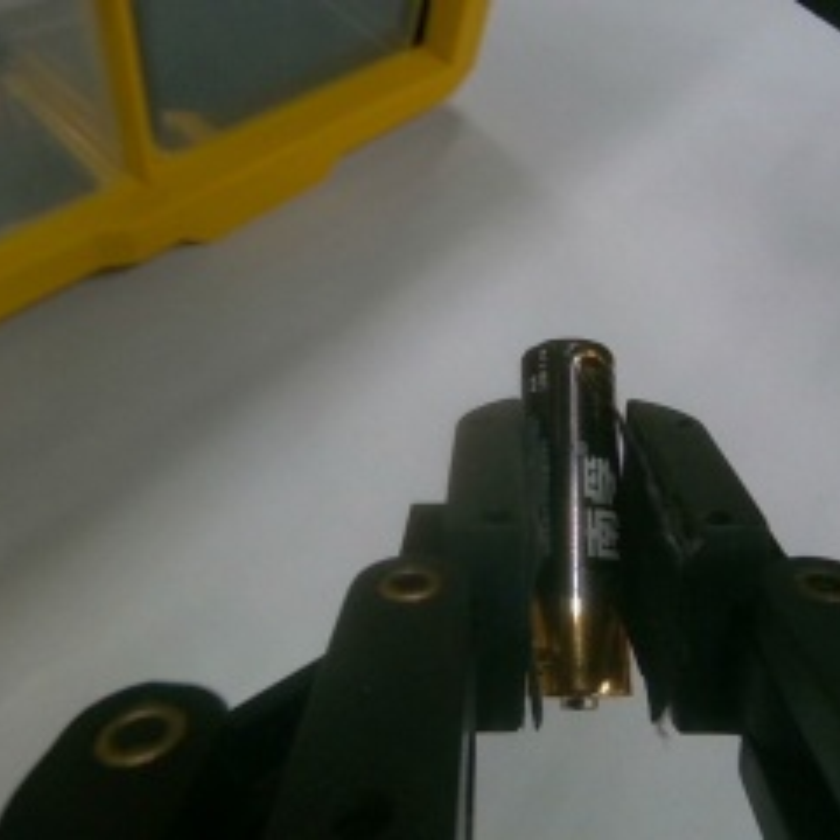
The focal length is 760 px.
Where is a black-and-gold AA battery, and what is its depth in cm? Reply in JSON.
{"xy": [579, 642], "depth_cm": 8.6}
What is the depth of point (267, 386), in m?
0.222
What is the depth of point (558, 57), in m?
0.342
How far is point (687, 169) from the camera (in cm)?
32.7
